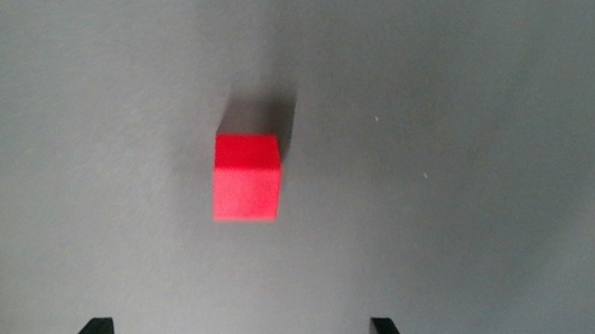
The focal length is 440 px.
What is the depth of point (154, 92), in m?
0.240
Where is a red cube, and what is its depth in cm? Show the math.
Location: (248, 159)
Opposite edges: (247, 135), (247, 220)
Size in pixels = 220 - 135 = 85 px
Actual size ≈ 5.0 cm
Depth = focal length · actual size / size in pixels = 440 · 5.0 / 85 = 25.9 cm
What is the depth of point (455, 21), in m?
0.225
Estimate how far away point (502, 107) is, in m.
0.257
